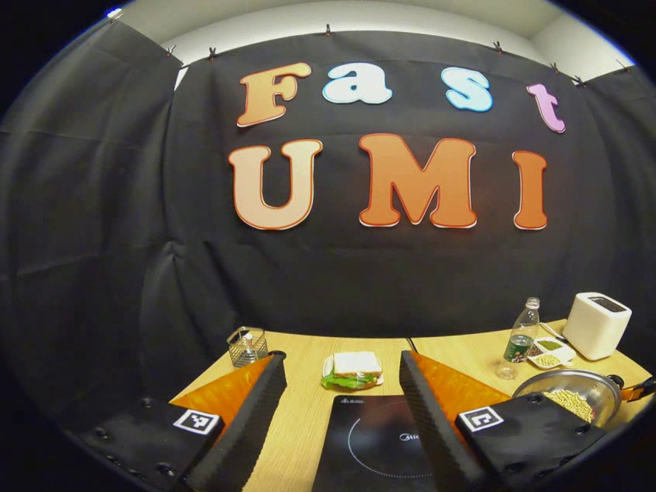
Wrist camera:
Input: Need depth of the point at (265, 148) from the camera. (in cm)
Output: 74.9
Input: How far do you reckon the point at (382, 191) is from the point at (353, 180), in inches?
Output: 3.7
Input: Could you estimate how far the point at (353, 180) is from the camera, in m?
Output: 0.712
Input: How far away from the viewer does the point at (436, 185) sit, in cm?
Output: 66.6
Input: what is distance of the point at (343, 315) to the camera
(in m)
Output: 0.770
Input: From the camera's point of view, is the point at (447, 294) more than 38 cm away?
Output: Yes
